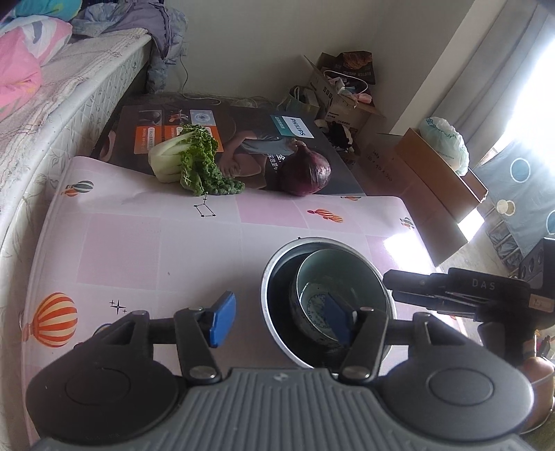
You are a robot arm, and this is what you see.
Q1. For someone being photographed and looking back at this camera, is the leafy green cabbage at pixel (194, 162) on their left or right? Format: JSON
A1. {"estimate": "right"}

Q2. If every pixel's x is replaced by image width minus x, does the red onion at pixel (305, 173) then sit to the left or right of the leafy green cabbage at pixel (194, 162)? Format: JSON
A2. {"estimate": "left"}

